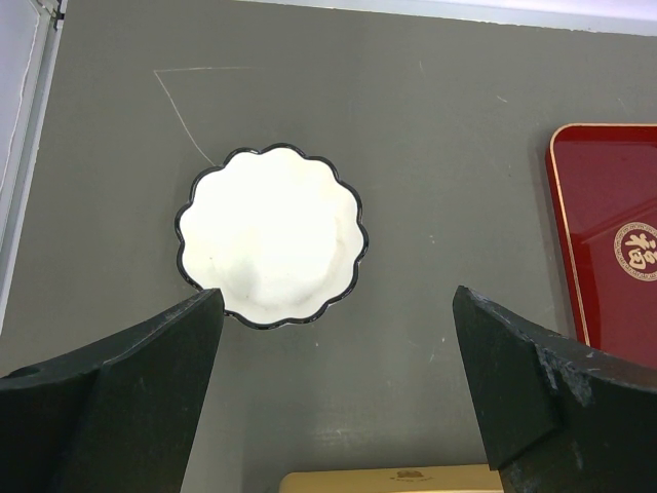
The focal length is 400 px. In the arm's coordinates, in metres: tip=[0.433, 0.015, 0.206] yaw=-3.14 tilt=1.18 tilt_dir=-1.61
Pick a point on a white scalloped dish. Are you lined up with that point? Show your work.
White scalloped dish: pixel (271, 247)
Going straight down, the gripper lands at: (316, 339)
Error right in the picture ≈ -0.038 m
Error up in the picture ≈ 0.071 m
Picture right, in the arm's axes = (cos(yaw), sin(yaw)) = (cos(-3.14), sin(-3.14)) = (-1.000, -0.002)
Picture up, in the arm's axes = (-sin(yaw), cos(yaw)) = (0.002, -1.000)
Move = error right × picture right + error up × picture up = -0.038 × (-1.000, -0.002) + 0.071 × (0.002, -1.000) = (0.038, -0.071) m
New position = tip + move = (0.433, 0.015) + (0.038, -0.071) = (0.471, -0.056) m
Length of the move = √(0.038² + (-0.071)²) = 0.081 m
Lined up (within 0.02 m)? 0.081 ≥ 0.02, so no
